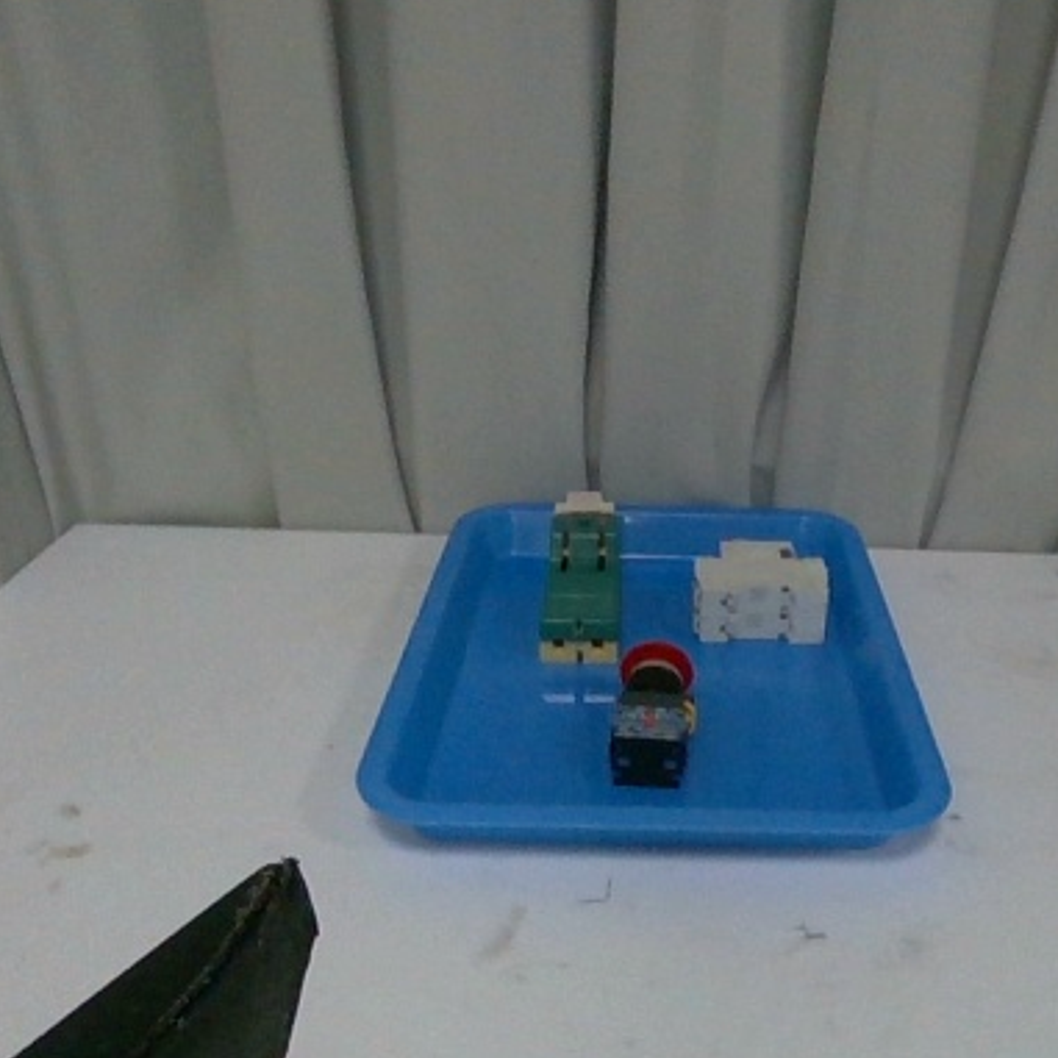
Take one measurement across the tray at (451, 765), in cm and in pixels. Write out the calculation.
Physical size ≈ 25.9 cm
Opposite edges: (397, 671), (914, 683)
Size in the image = √((914 − 397)² + (683 − 671)²) = 517 px
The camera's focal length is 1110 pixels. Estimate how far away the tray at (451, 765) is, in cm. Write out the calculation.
Distance = focal length × physical size / size in the image = 1110 × 25.9 / 517 = 55.6 cm
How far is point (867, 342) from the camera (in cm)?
66.6
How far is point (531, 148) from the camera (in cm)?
60.3
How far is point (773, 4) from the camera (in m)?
0.560
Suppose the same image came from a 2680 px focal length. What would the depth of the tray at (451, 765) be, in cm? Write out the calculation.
Distance = focal length × physical size / size in the image = 2680 × 25.9 / 517 = 134.3 cm
